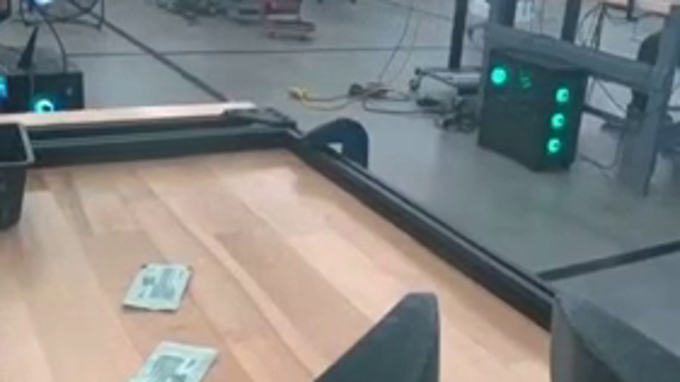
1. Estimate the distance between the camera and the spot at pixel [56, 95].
263.7cm or so.
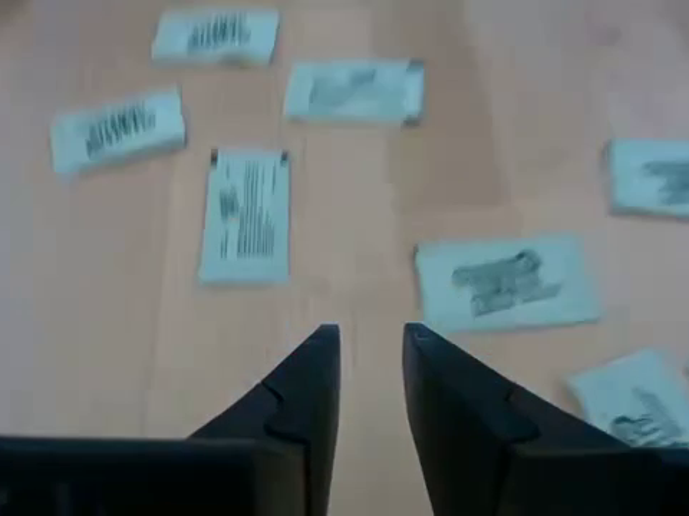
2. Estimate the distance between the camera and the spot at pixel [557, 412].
6.7cm or so.
